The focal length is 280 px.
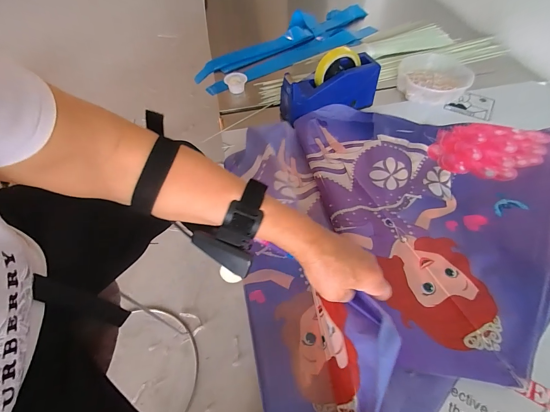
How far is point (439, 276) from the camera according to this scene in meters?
0.39

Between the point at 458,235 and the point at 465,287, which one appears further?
the point at 458,235

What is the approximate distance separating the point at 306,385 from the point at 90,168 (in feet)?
1.09

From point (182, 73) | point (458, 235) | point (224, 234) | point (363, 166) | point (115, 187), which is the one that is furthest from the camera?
point (182, 73)

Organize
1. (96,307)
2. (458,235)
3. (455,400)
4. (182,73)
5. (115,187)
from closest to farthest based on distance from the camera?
(115,187) → (455,400) → (96,307) → (458,235) → (182,73)

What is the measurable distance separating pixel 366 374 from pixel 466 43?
2.919 ft

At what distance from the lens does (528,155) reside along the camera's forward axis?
1.763ft

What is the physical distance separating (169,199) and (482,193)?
0.51m

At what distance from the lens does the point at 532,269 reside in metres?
0.38

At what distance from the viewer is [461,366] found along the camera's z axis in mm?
332

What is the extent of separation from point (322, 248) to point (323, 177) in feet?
0.76

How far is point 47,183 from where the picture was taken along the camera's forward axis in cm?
23.0

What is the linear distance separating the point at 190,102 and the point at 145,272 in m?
0.94

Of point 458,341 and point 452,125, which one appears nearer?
point 458,341

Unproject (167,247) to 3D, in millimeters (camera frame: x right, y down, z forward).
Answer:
(-345, 133, 898)

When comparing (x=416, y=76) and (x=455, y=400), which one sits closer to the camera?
(x=455, y=400)

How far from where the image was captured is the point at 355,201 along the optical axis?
0.47m

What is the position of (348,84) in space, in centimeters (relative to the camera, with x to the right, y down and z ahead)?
(15.0, -24.8, 56.9)

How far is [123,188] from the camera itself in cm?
25.5

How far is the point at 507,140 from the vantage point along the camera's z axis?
0.57 meters

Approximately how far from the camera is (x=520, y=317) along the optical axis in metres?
0.35

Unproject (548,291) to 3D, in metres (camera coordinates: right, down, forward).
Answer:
(0.355, 0.111, 0.364)

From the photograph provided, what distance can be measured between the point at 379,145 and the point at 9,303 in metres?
0.57
